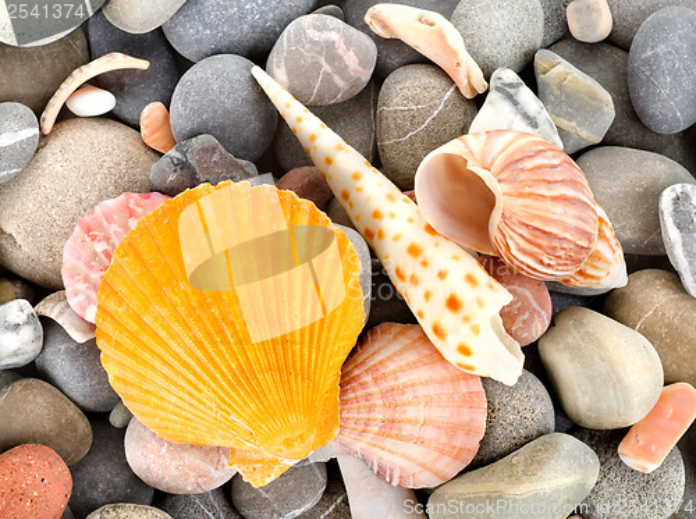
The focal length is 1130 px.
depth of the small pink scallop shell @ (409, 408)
about 28.1 cm
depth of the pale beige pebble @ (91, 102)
about 29.8 cm
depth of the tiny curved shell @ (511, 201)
about 26.2 cm
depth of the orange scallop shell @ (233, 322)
about 26.0 cm
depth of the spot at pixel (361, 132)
about 30.9 cm
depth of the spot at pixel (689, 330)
about 29.4 cm
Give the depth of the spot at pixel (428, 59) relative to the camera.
about 30.4 cm
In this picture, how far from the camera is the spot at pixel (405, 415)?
about 28.2 cm
